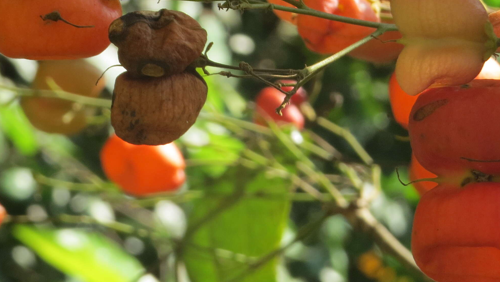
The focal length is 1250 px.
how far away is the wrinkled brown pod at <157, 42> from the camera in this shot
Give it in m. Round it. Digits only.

0.17

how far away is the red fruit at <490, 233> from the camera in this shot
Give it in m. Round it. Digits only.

0.17

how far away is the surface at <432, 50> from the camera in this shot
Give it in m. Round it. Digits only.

0.18

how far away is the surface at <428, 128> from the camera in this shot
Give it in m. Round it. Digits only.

0.18

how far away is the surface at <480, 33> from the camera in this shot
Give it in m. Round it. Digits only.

0.18

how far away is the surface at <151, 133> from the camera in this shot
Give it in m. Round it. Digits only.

0.18

